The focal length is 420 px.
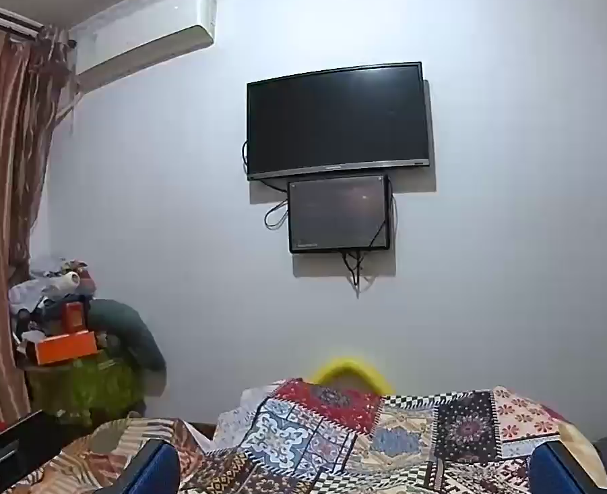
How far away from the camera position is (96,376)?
1.593 metres

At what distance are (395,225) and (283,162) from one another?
1.670 ft

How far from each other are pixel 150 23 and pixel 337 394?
195.0 centimetres

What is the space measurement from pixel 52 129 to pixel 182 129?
99.3 centimetres

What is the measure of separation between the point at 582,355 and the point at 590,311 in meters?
0.188

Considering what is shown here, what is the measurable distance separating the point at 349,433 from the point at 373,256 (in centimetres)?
88.7

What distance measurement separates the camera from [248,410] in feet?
2.813

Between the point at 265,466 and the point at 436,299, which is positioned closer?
the point at 265,466

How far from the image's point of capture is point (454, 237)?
1.534m

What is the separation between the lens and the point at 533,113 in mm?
1445

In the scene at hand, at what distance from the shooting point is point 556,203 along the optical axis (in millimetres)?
1416

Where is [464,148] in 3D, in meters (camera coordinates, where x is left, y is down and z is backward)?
(-0.615, -0.409, -1.527)

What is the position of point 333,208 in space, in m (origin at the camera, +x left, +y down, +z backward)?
(-0.111, -0.150, -1.600)

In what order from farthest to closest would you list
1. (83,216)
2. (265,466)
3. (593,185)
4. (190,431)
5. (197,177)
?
(83,216), (197,177), (593,185), (190,431), (265,466)

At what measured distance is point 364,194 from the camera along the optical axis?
1.567 m

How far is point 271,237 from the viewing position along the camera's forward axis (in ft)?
5.727

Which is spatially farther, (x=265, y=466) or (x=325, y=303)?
(x=325, y=303)

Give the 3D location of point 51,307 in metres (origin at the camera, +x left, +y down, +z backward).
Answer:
(1.118, 0.207, -1.585)

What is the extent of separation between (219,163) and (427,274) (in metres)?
1.013

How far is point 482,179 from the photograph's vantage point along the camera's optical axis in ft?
4.937

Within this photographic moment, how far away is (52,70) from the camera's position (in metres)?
1.985

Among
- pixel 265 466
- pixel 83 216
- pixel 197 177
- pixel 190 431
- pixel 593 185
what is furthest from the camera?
pixel 83 216

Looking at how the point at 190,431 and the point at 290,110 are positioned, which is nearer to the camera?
the point at 190,431
